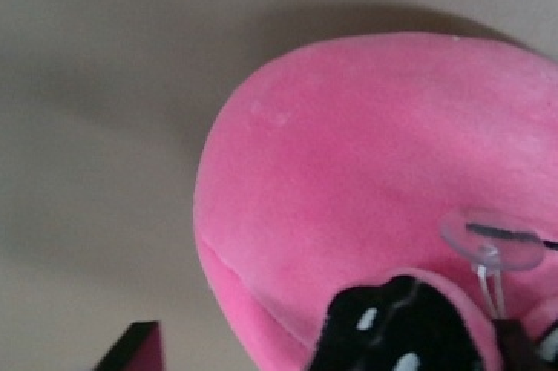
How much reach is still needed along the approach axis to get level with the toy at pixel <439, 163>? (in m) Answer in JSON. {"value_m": 0.030}
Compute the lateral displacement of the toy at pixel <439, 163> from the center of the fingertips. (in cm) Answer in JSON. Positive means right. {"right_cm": 3.5}
